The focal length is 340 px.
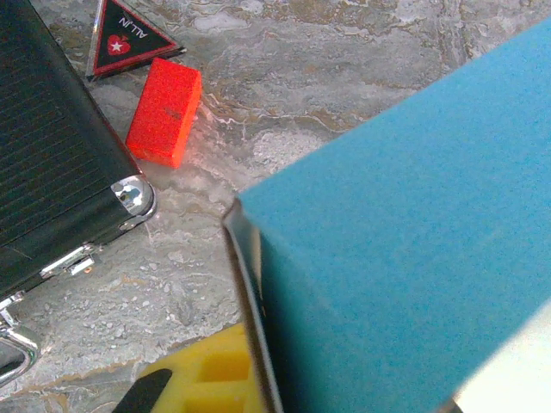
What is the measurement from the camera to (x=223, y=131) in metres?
0.243

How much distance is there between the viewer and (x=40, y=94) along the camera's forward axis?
160 millimetres

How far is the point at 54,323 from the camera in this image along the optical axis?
0.204 metres

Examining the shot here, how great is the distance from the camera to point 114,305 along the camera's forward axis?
0.213 m

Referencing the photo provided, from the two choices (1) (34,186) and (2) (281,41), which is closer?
(1) (34,186)

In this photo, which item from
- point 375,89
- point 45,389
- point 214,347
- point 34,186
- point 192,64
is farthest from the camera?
point 375,89

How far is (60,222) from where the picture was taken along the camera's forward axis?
15.5 centimetres

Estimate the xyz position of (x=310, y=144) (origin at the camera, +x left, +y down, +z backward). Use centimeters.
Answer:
(-2.3, -4.8, -25.6)

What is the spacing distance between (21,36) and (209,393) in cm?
19.2

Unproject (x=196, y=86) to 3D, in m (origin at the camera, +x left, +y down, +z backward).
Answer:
(0.054, -0.078, -0.218)

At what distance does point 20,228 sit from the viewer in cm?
15.1

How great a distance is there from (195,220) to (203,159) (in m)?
0.043

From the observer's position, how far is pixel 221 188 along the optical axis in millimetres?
237

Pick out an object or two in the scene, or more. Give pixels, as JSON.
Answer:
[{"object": "thin light-blue card paper box", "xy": [413, 215]}]

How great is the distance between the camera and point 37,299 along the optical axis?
204 mm

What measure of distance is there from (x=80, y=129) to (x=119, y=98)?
0.080m

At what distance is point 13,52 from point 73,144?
0.052 meters

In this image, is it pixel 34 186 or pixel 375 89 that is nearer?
pixel 34 186
